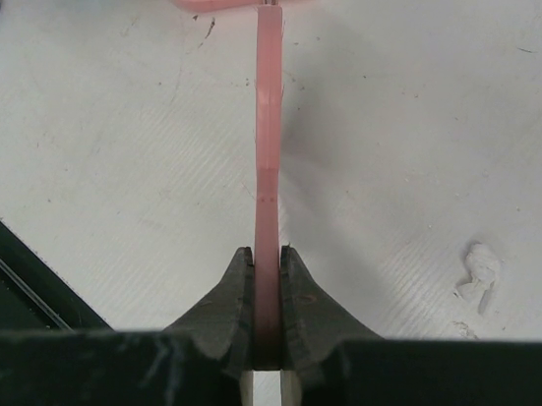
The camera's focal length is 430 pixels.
Looking through the camera, the spot at pixel (508,199) is about twenty-eight centimetres away.
Looking through the camera, the spot at pixel (523,164) is about twenty-eight centimetres away.
Looking through the camera, the spot at pixel (181,9) is about thirty-four centimetres away.
Looking through the camera, the spot at pixel (309,309) is about nine centimetres away.
Looking through the camera, the spot at pixel (14,298) is about thirty-five centimetres away.
Looking through the camera, the spot at pixel (170,261) is about thirty-two centimetres away.
The real-world distance between the spot at pixel (309,309) and the spot at pixel (181,9) is approximately thirty-two centimetres.
